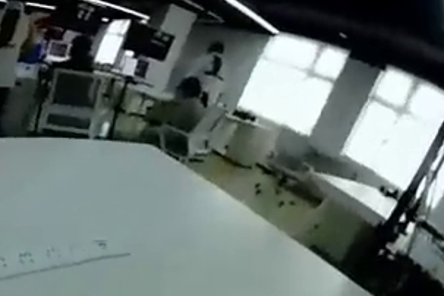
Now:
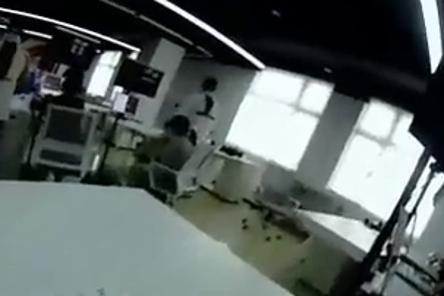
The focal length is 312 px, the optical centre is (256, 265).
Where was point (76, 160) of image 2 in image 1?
[85, 124]
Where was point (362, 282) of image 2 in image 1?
[385, 243]
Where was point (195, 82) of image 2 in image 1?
[203, 47]
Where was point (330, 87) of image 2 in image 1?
[345, 53]
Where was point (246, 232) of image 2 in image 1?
[259, 196]
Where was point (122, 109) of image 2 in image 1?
[131, 72]
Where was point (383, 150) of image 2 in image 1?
[399, 118]
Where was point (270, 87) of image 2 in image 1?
[283, 52]
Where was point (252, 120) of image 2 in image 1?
[265, 85]
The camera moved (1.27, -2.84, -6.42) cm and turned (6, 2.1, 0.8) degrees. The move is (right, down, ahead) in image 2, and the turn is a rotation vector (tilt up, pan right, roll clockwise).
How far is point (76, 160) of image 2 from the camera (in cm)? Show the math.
In image 1: (85, 124)
Lens distortion: too large to triangulate
Estimated depth ≈ 216.1 cm
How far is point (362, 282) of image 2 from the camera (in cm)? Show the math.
In image 1: (385, 243)
Lens distortion: too large to triangulate
Estimated depth ≈ 96.9 cm
